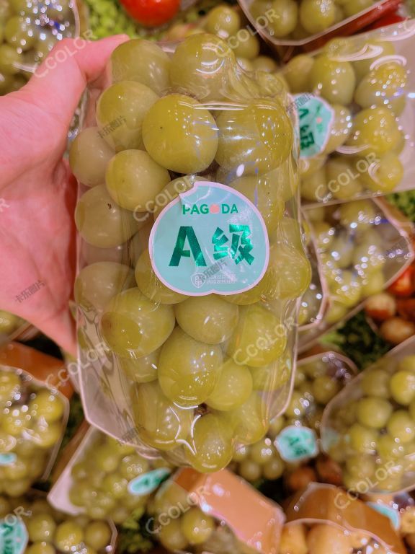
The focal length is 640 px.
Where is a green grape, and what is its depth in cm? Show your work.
Position in the image: (180, 133)
Edge pixels: (158, 100), (203, 169)
Apparent size = sqrt((203 - 158)^2 + (169 - 100)^2) = 82 px
Actual size: about 3.2 cm
Distance from the camera = focal length * actual size / apparent size = 640 * 3.2 / 82 = 25.0 cm
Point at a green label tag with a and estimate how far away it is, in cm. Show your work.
Position in the image: (209, 242)
Edge pixels: (148, 247), (266, 237)
Apparent size = sqrt((266 - 148)^2 + (247 - 237)^2) = 118 px
Actual size: about 4.8 cm
Distance from the camera = focal length * actual size / apparent size = 640 * 4.8 / 118 = 26.0 cm
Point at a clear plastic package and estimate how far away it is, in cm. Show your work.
Position in the image: (189, 250)
Edge pixels: (189, 37), (189, 463)
Apparent size = 463 - 37 = 426 px
Actual size: about 17.6 cm
Distance from the camera = focal length * actual size / apparent size = 640 * 17.6 / 426 = 26.4 cm
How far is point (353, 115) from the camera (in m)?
0.361
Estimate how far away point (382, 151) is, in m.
0.355
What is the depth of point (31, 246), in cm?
35.3
